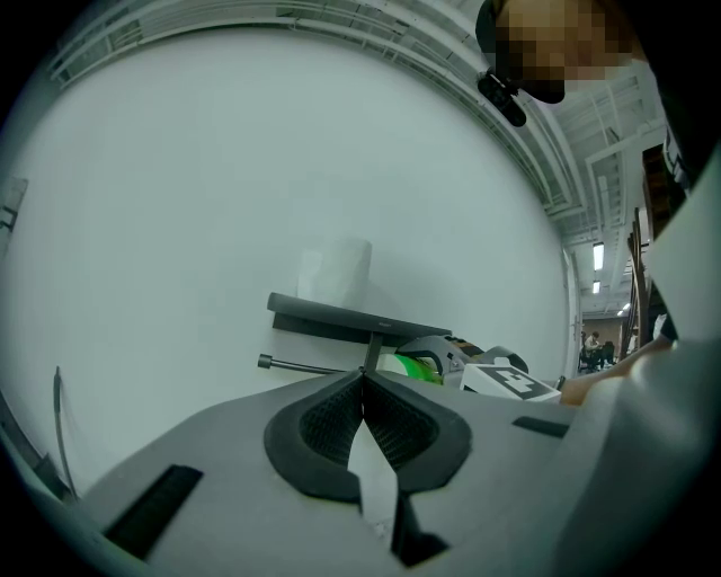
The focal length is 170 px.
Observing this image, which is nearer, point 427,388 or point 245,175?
point 427,388

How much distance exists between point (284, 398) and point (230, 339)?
0.239m

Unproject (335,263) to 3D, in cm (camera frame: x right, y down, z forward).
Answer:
(-3.4, -3.3, 22.0)

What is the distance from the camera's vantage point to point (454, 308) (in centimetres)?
40.3

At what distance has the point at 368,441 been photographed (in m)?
0.286

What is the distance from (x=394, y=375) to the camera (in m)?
0.101

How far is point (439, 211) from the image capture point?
0.422 metres

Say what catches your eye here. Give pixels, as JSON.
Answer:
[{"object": "bar", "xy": [310, 365]}]

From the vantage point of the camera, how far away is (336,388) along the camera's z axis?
8.2 centimetres

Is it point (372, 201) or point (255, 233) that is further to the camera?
point (372, 201)

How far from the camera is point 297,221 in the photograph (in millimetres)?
283

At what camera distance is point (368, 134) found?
1.209ft

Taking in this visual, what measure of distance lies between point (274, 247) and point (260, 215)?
6.5 cm

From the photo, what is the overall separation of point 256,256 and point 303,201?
0.134 metres

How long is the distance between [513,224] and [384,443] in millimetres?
993

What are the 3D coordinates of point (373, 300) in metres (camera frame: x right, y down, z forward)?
(0.023, 0.023, 0.322)

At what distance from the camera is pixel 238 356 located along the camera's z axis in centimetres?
22.6

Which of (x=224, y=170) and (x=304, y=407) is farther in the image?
(x=224, y=170)
